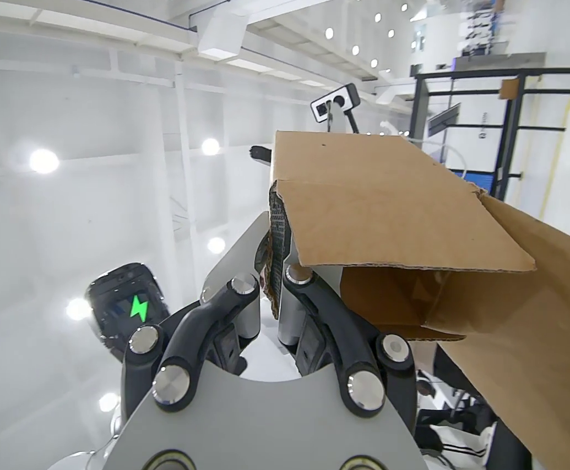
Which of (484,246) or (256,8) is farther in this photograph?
(256,8)

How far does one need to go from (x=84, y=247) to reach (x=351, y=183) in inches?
151.09

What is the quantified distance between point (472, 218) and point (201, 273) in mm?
4245

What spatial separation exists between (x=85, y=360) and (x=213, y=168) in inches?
117.44

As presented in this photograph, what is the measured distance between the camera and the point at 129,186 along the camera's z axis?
10.708 ft

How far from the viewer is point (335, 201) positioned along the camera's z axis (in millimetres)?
96

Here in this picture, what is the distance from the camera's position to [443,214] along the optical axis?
0.095 m

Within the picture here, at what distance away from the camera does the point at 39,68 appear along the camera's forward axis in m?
2.402

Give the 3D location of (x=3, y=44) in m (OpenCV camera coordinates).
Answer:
(-2.774, -1.847, 2.151)

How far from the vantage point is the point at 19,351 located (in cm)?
281.0

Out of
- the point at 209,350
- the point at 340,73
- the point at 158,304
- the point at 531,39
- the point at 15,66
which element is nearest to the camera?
the point at 209,350

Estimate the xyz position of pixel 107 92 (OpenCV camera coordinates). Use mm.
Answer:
(-2115, -1657, 2875)

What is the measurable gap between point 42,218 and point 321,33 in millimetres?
4743

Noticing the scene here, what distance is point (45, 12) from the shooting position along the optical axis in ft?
6.725

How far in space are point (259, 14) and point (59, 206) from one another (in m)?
3.224

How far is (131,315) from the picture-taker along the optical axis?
0.576 meters

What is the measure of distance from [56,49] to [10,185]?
1.510 m

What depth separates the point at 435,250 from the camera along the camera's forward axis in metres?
0.084

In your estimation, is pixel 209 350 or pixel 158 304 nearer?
pixel 209 350

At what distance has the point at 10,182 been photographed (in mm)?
2479

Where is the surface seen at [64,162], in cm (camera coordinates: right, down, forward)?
(-246.1, -78.9, 275.5)

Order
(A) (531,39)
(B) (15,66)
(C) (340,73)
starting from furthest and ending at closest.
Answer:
(C) (340,73), (A) (531,39), (B) (15,66)

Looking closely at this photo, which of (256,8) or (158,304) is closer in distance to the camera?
(158,304)
